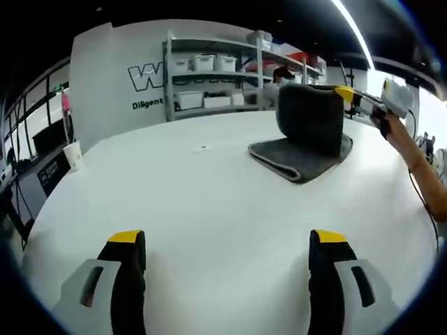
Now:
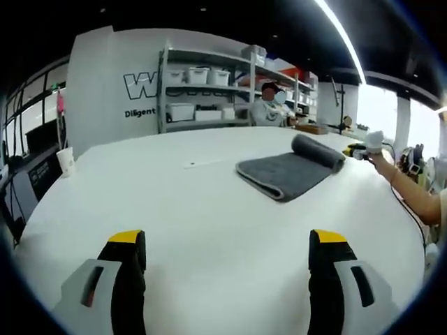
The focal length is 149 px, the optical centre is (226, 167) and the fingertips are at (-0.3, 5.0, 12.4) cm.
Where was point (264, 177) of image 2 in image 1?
[278, 158]
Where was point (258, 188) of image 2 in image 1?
[272, 169]
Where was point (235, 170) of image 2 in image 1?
[248, 152]
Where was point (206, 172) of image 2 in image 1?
[216, 155]
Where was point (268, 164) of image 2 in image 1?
[282, 145]
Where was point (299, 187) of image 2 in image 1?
[315, 168]
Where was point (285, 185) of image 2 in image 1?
[301, 167]
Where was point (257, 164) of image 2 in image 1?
[270, 145]
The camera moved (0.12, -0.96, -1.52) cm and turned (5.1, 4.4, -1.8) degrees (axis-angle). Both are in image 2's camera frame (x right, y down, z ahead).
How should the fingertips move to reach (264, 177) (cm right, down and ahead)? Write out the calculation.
Same point in image 1: (278, 158)
Lens distortion: small
Without the rotation = (278, 158) rotated by (-5.1, -4.4, 1.8) degrees = (265, 173)
Parallax in y = 173 − 177 = -4 px, too small to triangulate
Depth ≈ 29.2 cm
Right of the camera ≈ 7.6 cm
Down from the camera ≈ 1.9 cm
Offset = (right, down, depth) − fingertips = (7.6, 1.9, 29.2) − (-0.3, 5.0, 12.4) = (7.9, -3.1, 16.8) cm
Would closing now pinch that exact spot? no
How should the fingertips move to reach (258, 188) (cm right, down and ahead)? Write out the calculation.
Same point in image 1: (272, 169)
Lens distortion: small
Without the rotation = (272, 169) rotated by (-5.1, -4.4, 1.8) degrees = (260, 183)
Parallax in y = 183 − 188 = -5 px, too small to triangulate
Depth ≈ 27.3 cm
Right of the camera = (x − centre x) × depth ÷ focal length = (258 − 226) × 27.3 ÷ 149 = 5.9 cm
Down from the camera = (y − centre y) × depth ÷ focal length = (188 − 167) × 27.3 ÷ 149 = 3.8 cm
Offset = (right, down, depth) − fingertips = (5.9, 3.8, 27.3) − (-0.3, 5.0, 12.4) = (6.2, -1.2, 14.9) cm
Would closing now pinch that exact spot? no
